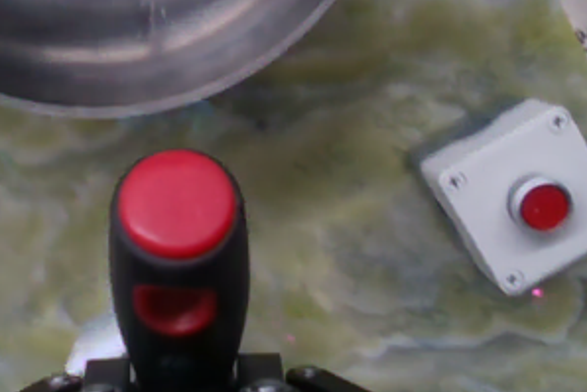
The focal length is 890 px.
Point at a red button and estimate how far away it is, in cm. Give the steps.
Position in the image: (544, 201)
Endpoints: (519, 207), (570, 207)
Apparent span = 570 − 519 = 51 px
Physical span ≈ 2.6 cm
Distance = focal length × physical span / apparent span = 890 × 2.6 / 51 = 45.4 cm
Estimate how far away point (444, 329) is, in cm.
55.2
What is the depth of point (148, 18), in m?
0.487
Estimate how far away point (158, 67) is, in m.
0.420
